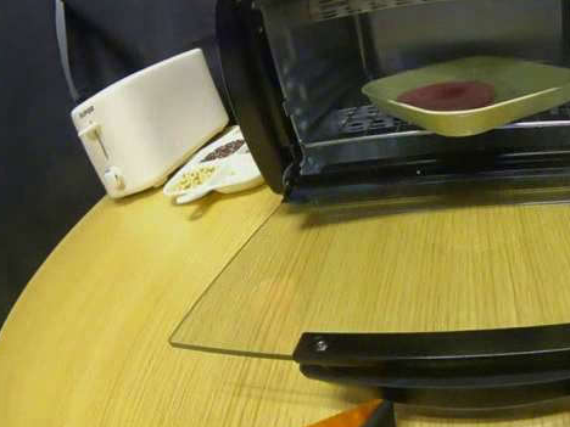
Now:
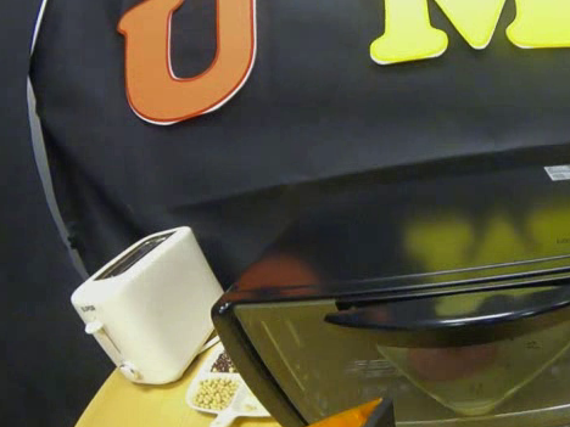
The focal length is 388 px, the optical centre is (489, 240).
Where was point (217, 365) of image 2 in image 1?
[201, 160]
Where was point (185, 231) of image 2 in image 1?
[195, 52]
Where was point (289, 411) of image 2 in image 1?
[263, 128]
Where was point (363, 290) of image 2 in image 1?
out of view
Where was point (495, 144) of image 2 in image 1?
out of view
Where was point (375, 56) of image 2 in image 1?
out of view
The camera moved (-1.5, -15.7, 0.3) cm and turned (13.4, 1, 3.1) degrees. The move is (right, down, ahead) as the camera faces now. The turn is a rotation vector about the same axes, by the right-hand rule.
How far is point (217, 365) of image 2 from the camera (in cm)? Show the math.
Same point in image 1: (201, 160)
Lens distortion: too large to triangulate
Depth by eye ~ 33.8 cm
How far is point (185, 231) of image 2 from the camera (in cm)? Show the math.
Same point in image 1: (195, 52)
Lens distortion: too large to triangulate
Depth by eye ~ 41.0 cm
